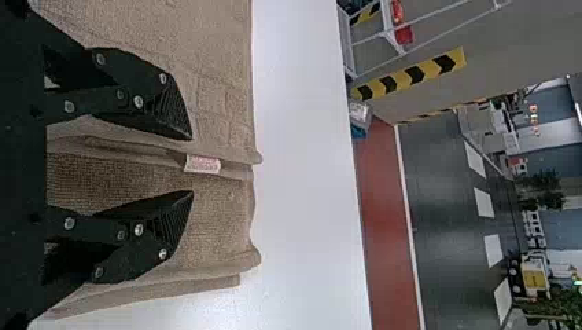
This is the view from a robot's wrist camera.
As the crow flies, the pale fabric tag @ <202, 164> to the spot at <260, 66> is 0.160 meters.
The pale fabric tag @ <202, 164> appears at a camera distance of 0.218 meters.
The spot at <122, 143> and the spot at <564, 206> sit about 15.498 meters from each other.
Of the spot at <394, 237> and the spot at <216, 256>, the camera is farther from the spot at <394, 237>.
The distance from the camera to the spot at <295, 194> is 0.333 meters.
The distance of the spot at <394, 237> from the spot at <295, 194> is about 2.398 meters.
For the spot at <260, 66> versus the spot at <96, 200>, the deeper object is the spot at <260, 66>.
